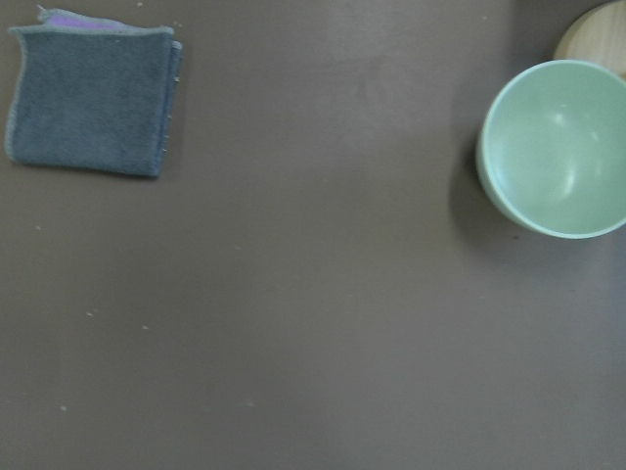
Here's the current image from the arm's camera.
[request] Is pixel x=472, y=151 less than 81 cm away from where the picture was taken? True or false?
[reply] True
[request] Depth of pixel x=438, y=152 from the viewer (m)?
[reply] Its depth is about 0.388 m.
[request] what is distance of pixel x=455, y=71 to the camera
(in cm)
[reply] I'd estimate 39.4 cm.
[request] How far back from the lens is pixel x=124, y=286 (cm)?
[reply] Estimated at 37.1 cm.
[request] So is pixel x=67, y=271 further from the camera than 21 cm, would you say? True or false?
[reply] True
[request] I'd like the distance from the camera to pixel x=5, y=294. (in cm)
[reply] Pixel x=5, y=294 sits about 36.7 cm away.
